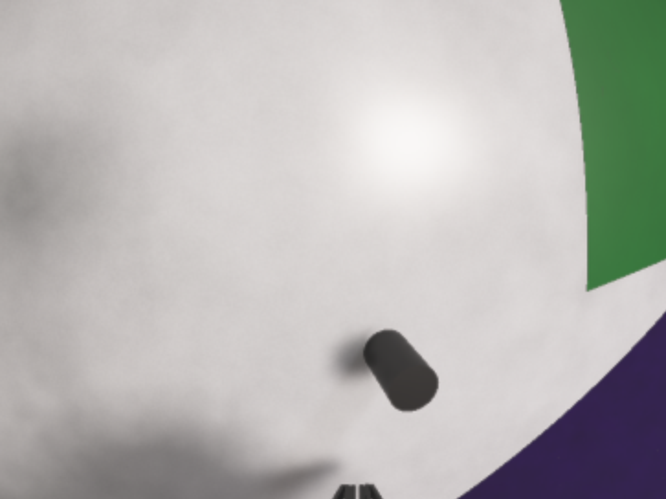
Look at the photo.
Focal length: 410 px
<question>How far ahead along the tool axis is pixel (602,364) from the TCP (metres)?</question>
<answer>0.05 metres</answer>
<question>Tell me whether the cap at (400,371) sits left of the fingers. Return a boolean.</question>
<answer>false</answer>
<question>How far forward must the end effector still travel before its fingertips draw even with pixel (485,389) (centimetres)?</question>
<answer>3 centimetres</answer>
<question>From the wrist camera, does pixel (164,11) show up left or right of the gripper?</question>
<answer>left</answer>
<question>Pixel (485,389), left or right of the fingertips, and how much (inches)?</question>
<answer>right: 2 inches</answer>
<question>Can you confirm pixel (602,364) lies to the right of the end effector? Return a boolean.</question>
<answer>true</answer>
